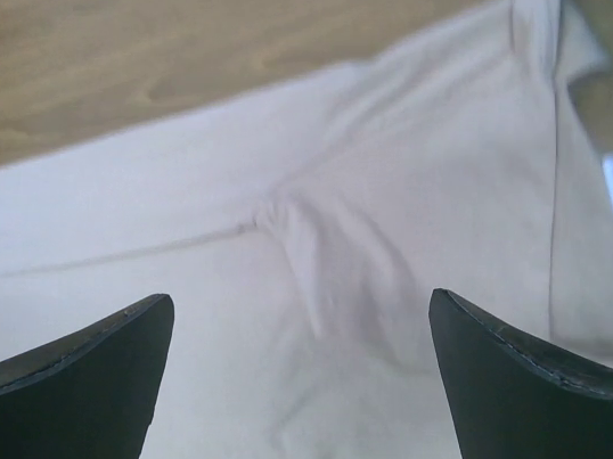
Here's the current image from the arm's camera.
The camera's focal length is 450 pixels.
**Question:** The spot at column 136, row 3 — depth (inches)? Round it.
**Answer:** 15 inches from the camera.

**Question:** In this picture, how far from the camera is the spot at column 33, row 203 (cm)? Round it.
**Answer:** About 41 centimeters from the camera.

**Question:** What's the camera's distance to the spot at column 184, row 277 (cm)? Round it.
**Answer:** I'd estimate 35 centimeters.

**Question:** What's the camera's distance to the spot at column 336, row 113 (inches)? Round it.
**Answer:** Its depth is about 12 inches.

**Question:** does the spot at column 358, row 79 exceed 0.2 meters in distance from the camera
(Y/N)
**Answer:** Y

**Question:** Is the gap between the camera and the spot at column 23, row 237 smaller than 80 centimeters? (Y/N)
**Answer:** Y

